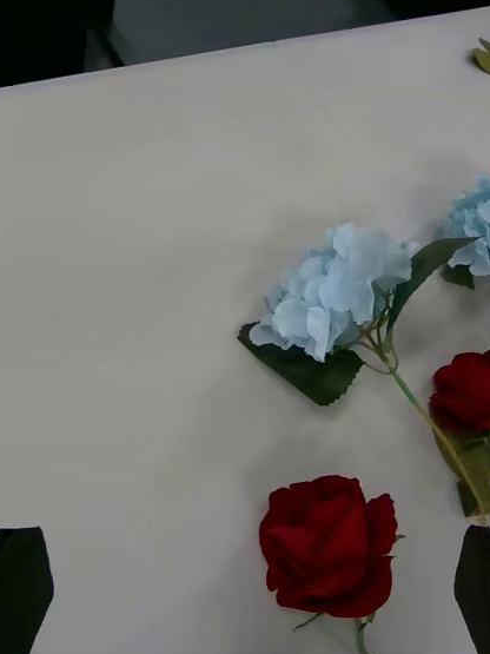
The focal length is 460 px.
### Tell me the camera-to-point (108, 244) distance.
13.7 inches

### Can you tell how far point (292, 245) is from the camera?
16.0 inches

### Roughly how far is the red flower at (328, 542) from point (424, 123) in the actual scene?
18.8 inches

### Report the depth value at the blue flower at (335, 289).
11.9 inches

